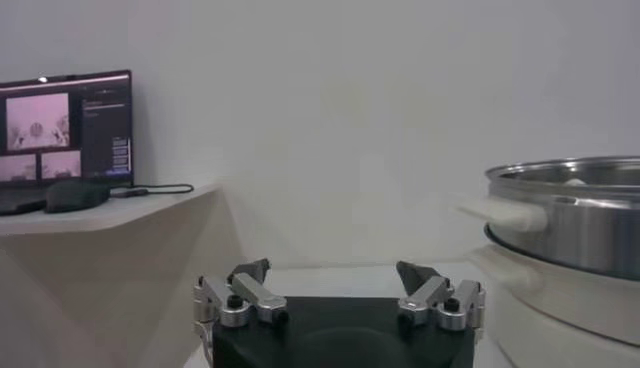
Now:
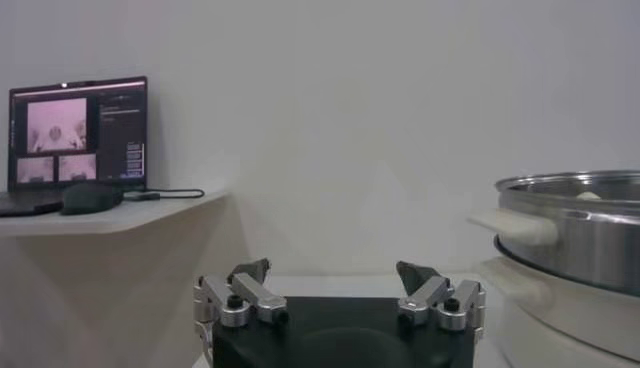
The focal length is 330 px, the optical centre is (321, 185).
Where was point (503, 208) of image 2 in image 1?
[493, 196]
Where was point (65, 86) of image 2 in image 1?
[45, 81]
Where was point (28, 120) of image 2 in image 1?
[7, 116]
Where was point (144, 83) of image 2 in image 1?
[128, 77]
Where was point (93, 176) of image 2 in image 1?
[78, 173]
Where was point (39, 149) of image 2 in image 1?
[20, 146]
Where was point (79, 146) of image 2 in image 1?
[62, 142]
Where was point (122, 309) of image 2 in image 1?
[113, 307]
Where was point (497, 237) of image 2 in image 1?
[487, 225]
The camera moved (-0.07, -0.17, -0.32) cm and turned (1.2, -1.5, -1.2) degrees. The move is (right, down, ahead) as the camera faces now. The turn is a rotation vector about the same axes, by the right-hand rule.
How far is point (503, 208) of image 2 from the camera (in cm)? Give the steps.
Match in image 1: (493, 196)
Lens distortion: small
Without the rotation = (493, 196) rotated by (-1.2, 1.5, 1.2) degrees = (504, 207)
Shift in x = 504 − 503 = 1 px, too small to triangulate
Estimated depth ≈ 36.0 cm
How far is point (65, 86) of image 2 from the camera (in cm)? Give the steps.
Match in image 1: (45, 81)
Lens distortion: small
Without the rotation = (45, 81) rotated by (-1.2, 1.5, 1.2) degrees = (63, 85)
Shift in x = 63 − 65 = -2 px, too small to triangulate
Estimated depth ≈ 75.3 cm
